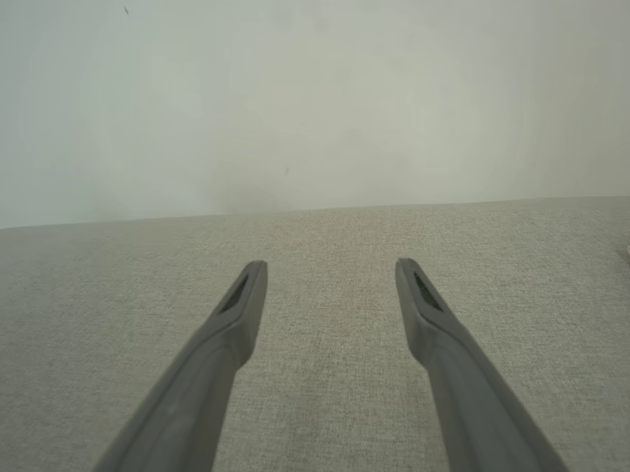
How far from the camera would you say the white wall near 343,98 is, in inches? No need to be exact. 19 in
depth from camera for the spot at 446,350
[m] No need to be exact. 0.07 m
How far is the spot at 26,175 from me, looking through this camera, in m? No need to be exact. 0.66 m
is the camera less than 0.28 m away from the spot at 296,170 no
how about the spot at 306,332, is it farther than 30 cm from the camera no
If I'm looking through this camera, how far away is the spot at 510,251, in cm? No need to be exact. 24 cm
